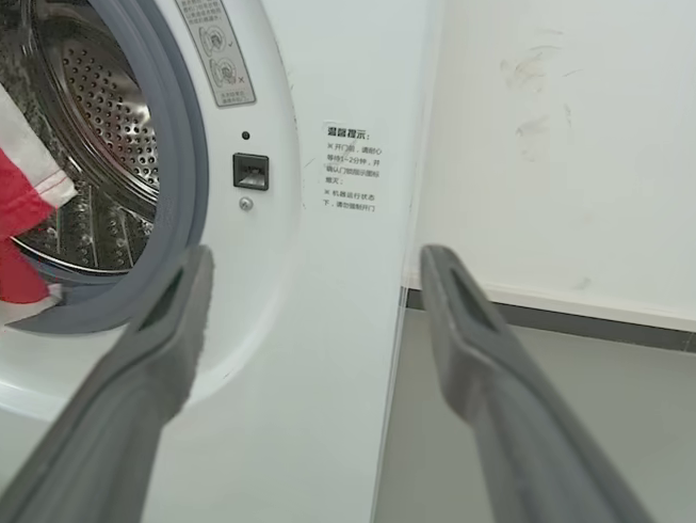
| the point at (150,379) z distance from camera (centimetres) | 7.9 |
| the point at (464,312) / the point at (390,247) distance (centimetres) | 21.0 |
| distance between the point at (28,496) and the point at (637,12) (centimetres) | 89.5 |
